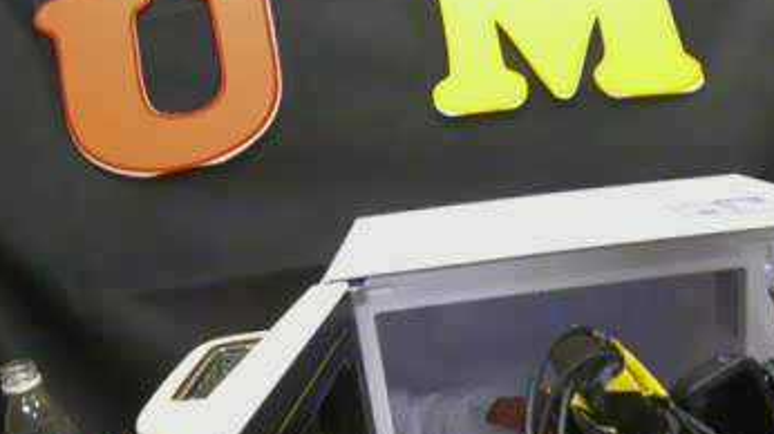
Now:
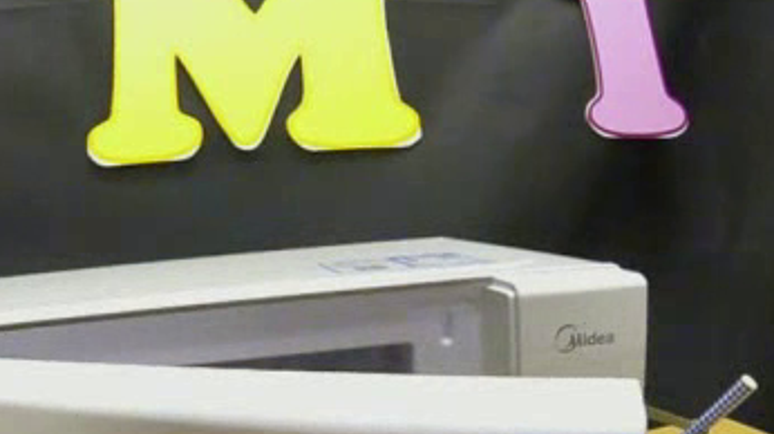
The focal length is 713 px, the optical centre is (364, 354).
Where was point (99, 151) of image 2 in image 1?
[444, 103]
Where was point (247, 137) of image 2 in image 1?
[563, 88]
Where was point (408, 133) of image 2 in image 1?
[693, 80]
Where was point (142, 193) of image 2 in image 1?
[479, 138]
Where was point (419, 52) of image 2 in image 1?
[693, 9]
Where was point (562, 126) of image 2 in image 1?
out of view
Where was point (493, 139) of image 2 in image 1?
[761, 83]
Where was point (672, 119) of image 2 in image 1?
out of view
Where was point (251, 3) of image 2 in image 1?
out of view
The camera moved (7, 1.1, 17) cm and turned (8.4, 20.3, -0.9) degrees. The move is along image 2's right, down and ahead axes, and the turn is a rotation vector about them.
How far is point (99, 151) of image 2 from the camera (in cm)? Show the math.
Match in image 1: (444, 103)
Lens distortion: too large to triangulate
Depth by eye ≈ 62.7 cm
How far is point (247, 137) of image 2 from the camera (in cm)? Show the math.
Match in image 1: (563, 88)
Lens distortion: too large to triangulate
Depth by eye ≈ 67.3 cm
